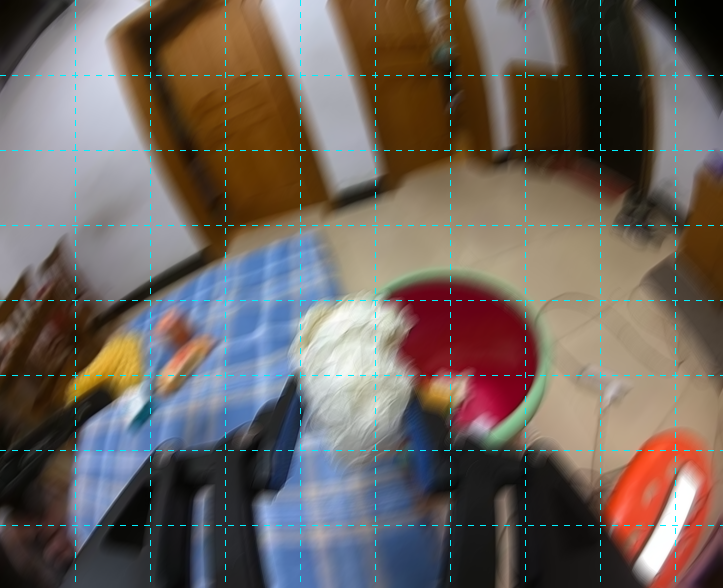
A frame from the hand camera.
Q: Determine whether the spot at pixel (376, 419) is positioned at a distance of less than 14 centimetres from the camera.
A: Yes.
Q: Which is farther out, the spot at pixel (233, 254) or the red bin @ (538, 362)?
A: The spot at pixel (233, 254).
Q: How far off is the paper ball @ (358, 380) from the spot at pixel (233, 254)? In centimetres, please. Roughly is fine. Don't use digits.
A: Two hundred centimetres.
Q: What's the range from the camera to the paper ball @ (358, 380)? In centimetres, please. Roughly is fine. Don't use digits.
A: Nine centimetres.
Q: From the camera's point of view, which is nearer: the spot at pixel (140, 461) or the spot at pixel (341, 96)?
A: The spot at pixel (140, 461).
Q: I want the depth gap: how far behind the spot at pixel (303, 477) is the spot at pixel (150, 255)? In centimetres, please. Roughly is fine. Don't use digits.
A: One hundred forty-four centimetres.
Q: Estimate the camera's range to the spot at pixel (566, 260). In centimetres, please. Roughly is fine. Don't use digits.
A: Ninety-nine centimetres.
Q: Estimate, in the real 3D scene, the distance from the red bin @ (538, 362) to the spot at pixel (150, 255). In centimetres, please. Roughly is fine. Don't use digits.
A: Two hundred twenty-six centimetres.
